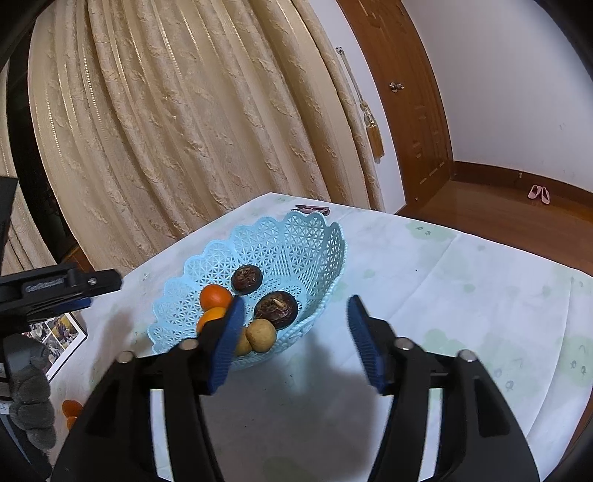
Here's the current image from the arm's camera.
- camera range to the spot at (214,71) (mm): 602
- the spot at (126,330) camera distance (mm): 291
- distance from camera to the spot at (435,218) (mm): 1469
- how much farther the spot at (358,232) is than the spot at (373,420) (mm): 187
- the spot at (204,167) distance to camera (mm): 635
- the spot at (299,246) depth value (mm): 270
